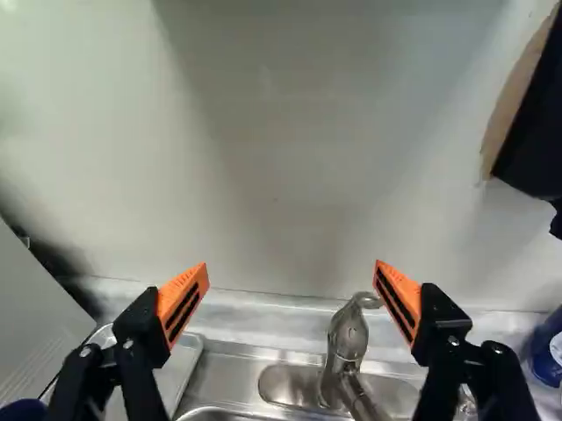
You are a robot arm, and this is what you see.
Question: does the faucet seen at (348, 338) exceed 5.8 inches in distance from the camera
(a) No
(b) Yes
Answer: (b)

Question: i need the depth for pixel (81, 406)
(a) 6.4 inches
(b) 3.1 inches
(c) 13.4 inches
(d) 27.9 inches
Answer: (b)

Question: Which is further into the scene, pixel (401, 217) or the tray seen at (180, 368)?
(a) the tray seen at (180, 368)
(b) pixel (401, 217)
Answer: (a)

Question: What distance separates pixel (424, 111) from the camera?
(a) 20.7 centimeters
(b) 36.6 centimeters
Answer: (a)

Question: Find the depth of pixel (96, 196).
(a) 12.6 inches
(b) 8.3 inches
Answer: (a)

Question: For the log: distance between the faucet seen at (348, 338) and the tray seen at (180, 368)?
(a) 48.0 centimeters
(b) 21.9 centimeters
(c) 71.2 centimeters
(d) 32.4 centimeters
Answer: (d)

